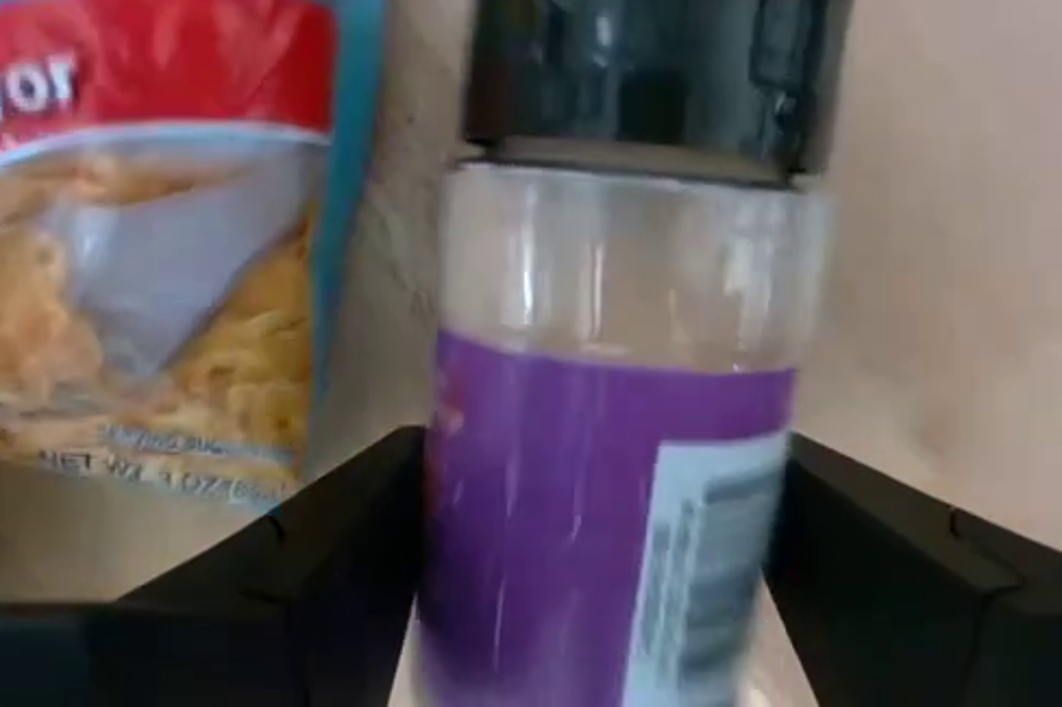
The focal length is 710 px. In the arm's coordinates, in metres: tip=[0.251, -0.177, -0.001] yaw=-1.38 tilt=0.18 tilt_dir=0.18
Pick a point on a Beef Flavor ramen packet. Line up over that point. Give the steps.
Beef Flavor ramen packet: pixel (75, 207)
Spot straight below the gripper: (578, 445)
Offset right in the picture: about -0.063 m
Offset up in the picture: about 0.037 m
Picture right, in the arm's axes = (cos(yaw), sin(yaw)) = (cos(-1.38), sin(-1.38)) = (0.190, -0.982)
Picture up, in the arm's axes = (-sin(yaw), cos(yaw)) = (0.982, 0.190)
Move = offset right * picture right + offset up * picture up = -0.063 * (0.190, -0.982) + 0.037 * (0.982, 0.190) = (0.024, 0.069) m
New position = tip + move = (0.251, -0.177) + (0.024, 0.069) = (0.275, -0.108) m
Length of the move = sqrt(0.024^2 + 0.069^2) = 0.073 m
Lined up before moving (within 0.02 m)? 0.073 >= 0.02, so no
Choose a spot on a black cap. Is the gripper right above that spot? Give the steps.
Black cap: pixel (649, 33)
Spot straight below the gripper: (578, 445)
Offset right in the picture: about 0.002 m
Offset up in the picture: about 0.052 m
Picture right, in the arm's axes = (cos(yaw), sin(yaw)) = (cos(-1.38), sin(-1.38)) = (0.190, -0.982)
Picture up, in the arm's axes = (-sin(yaw), cos(yaw)) = (0.982, 0.190)
Move = offset right * picture right + offset up * picture up = 0.002 * (0.190, -0.982) + 0.052 * (0.982, 0.190) = (0.051, 0.008) m
New position = tip + move = (0.251, -0.177) + (0.051, 0.008) = (0.302, -0.169) m
Length of the move = sqrt(0.051^2 + 0.008^2) = 0.052 m
Lined up (within 0.02 m)? 0.052 >= 0.02, so no
